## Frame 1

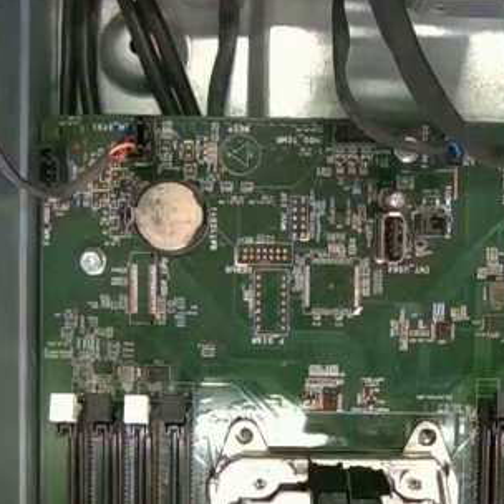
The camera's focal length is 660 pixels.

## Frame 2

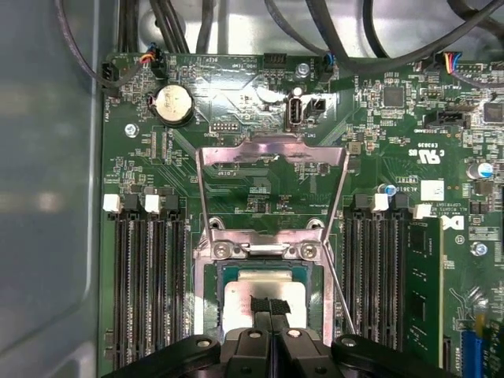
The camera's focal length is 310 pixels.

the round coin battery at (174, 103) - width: 2.2 cm
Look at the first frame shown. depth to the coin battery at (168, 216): 19.4 cm
